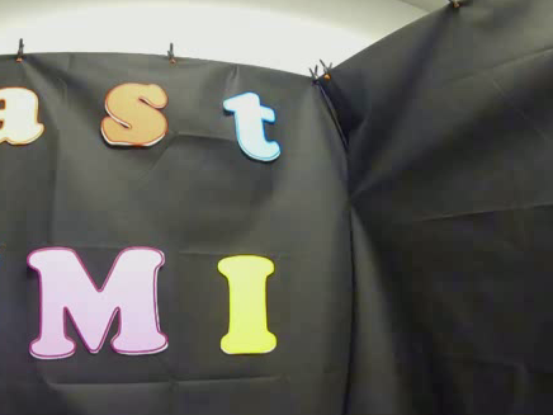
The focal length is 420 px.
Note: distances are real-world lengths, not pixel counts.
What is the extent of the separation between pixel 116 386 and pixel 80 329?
14.3 cm

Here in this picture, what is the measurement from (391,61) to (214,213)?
2.155 feet

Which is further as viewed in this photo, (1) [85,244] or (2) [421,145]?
(2) [421,145]

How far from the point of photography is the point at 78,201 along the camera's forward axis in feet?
2.628

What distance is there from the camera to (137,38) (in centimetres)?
115.7

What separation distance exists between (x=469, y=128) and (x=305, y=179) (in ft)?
1.504

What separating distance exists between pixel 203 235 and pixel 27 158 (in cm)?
44.3

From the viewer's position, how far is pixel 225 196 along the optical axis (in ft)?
3.160

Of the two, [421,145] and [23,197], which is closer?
[23,197]

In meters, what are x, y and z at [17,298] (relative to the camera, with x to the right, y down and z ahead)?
(-0.478, 0.181, 0.645)

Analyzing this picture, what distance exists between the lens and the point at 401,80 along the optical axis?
982 millimetres

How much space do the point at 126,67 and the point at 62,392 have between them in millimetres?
933

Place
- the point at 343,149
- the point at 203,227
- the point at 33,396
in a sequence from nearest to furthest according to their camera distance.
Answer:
the point at 33,396 → the point at 203,227 → the point at 343,149

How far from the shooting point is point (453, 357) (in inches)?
30.54

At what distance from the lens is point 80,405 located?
60.8cm

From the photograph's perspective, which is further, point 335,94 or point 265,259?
point 335,94

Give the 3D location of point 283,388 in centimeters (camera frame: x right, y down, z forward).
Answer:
(3.1, 43.2, 80.6)

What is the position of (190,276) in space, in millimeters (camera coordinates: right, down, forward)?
(-173, 159, 822)

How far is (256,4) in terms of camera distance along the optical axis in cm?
132.4

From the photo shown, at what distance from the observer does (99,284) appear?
73.1 cm

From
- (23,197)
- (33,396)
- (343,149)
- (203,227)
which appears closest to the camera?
(33,396)

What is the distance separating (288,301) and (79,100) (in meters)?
0.743

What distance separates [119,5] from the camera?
1.175 m
